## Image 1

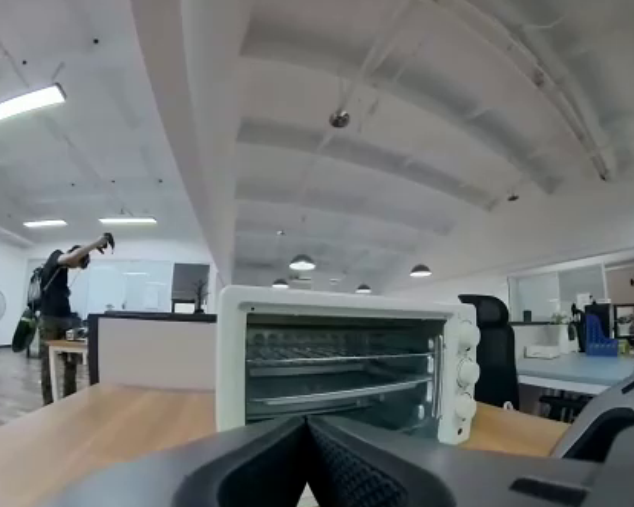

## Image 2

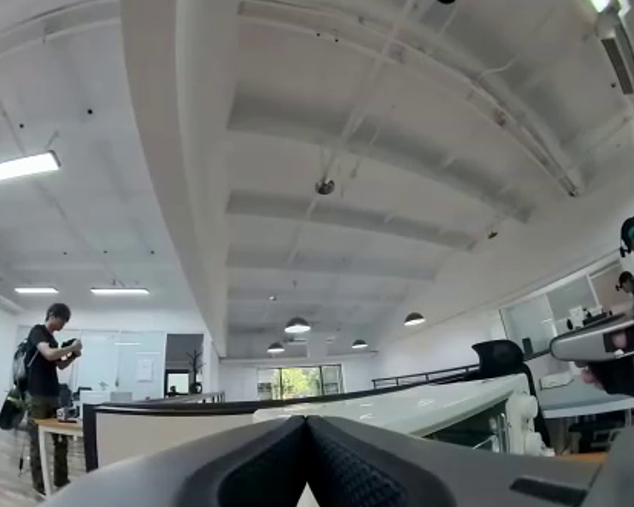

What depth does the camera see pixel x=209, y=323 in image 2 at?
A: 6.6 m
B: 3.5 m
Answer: B
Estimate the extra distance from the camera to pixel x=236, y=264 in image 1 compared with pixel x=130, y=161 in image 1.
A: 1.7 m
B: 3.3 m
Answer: B
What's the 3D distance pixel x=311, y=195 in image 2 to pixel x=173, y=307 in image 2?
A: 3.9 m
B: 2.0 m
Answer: A
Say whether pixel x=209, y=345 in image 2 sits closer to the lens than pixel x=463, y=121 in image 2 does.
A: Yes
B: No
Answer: B
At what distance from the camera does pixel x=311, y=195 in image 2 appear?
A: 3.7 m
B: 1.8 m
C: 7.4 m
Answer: A
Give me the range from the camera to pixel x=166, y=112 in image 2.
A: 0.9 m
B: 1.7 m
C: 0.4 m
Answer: A
